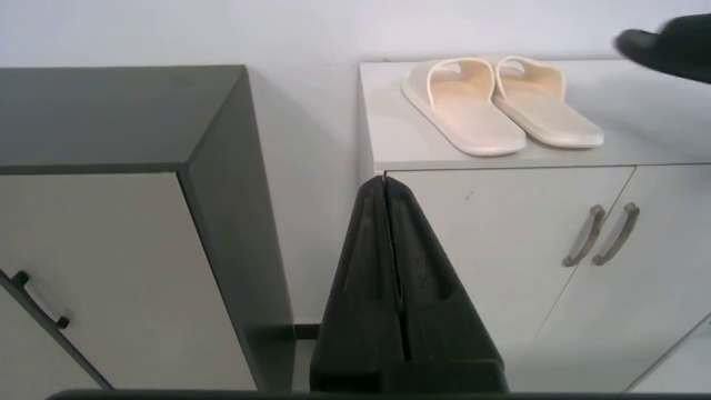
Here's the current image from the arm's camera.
Check the photo: how much farther is the spot at (283, 329) than the spot at (51, 366) in centimetres? Round it. 26
what is distance of the spot at (664, 382) to the camera
Measure in centimetres. Round it. 88
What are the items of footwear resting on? The top of a white cabinet
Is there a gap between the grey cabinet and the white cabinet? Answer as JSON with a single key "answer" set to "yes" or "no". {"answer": "yes"}
How far from the camera would you say the spot at (337, 131) is in centimetres? Round it. 57
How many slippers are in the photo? Two slippers
How much distance separates the camera from the cream slippers near (500, 102) in centimetres? Round it. 38
